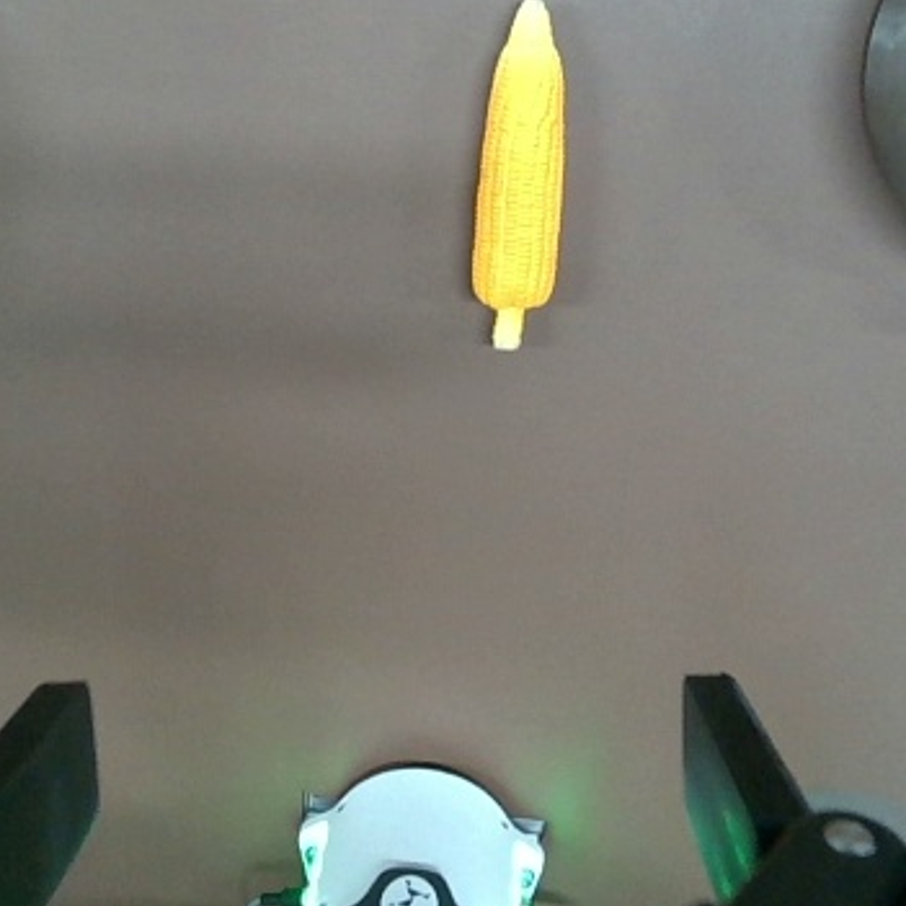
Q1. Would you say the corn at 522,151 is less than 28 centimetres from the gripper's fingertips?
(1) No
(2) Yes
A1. 1

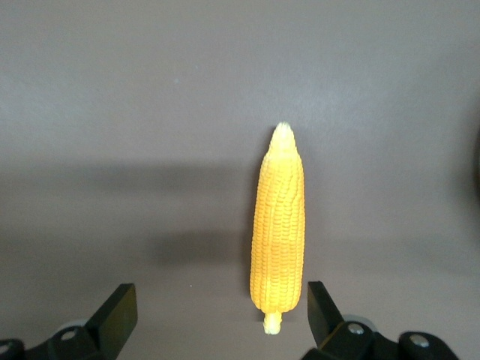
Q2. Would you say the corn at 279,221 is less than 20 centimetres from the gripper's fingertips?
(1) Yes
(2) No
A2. 1

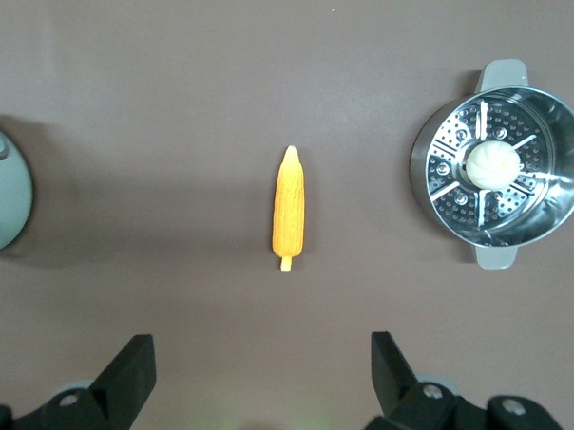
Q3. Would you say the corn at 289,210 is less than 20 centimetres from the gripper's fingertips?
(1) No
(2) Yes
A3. 1

